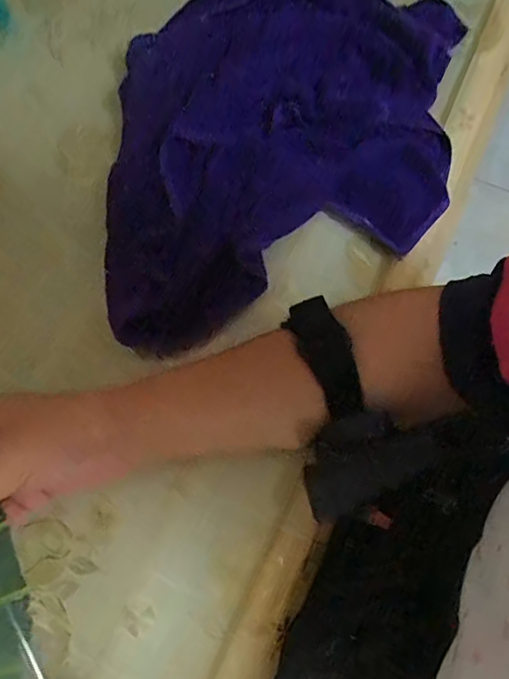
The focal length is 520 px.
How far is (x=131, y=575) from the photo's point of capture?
1.017ft

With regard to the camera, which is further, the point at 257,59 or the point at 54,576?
the point at 257,59

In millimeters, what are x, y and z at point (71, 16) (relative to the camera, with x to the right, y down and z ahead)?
(-149, -264, 445)

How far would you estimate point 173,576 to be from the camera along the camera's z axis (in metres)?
0.309

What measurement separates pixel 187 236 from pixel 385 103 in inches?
6.44

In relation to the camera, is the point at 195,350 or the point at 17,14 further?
the point at 17,14

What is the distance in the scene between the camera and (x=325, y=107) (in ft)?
1.194

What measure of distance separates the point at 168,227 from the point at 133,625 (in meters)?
0.250

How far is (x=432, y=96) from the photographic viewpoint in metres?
0.366

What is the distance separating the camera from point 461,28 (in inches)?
15.08

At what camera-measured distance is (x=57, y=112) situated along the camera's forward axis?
1.354 ft

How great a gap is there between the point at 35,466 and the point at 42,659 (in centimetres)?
12.8

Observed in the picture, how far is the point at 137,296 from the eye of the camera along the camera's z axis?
35.1 centimetres

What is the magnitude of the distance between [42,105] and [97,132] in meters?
0.055

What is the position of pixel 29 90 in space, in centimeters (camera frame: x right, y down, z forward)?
(-17.5, -19.4, 42.3)

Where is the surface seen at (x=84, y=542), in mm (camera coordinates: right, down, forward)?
(-104, 125, 318)

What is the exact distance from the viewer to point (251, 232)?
1.168 ft

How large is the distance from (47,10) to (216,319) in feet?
1.010

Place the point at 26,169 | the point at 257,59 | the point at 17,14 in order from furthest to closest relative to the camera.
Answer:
1. the point at 17,14
2. the point at 26,169
3. the point at 257,59

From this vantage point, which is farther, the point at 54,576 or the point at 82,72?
the point at 82,72

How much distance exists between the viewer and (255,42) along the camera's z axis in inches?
14.32

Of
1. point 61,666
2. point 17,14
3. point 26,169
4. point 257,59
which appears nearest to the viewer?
point 61,666

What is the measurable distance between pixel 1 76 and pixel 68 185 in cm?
11.2
